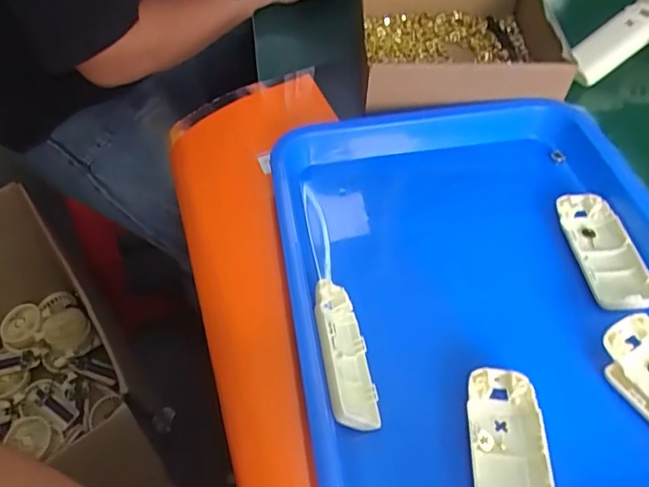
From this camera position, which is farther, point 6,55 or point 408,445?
point 6,55

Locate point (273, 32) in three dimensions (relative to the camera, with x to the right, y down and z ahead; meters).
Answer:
(-0.068, -0.282, 0.705)

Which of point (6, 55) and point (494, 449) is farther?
point (6, 55)

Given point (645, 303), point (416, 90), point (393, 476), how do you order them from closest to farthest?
point (393, 476) → point (645, 303) → point (416, 90)

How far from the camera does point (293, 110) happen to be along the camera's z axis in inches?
24.77

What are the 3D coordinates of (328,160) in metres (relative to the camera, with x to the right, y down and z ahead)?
(0.003, -0.082, 0.535)

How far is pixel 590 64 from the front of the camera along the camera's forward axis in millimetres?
613

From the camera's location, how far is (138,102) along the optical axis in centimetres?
76.3

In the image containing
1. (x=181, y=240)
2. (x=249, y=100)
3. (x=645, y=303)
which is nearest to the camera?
(x=645, y=303)

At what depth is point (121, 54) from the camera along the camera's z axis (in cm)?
60.0

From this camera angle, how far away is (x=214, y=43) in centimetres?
70.0

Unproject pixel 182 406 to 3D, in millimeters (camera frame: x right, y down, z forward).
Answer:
(-273, 309, 1042)

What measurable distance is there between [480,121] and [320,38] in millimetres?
247

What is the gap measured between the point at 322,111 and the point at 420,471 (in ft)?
1.344

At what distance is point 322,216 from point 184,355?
23.96 inches

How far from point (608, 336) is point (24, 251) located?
1054 millimetres

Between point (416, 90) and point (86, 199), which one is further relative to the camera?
point (86, 199)

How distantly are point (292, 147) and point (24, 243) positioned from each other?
0.800 metres

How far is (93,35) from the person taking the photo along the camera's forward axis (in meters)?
0.643

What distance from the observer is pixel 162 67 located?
67.4cm

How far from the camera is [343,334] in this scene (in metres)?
0.428

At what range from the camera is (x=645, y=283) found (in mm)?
450
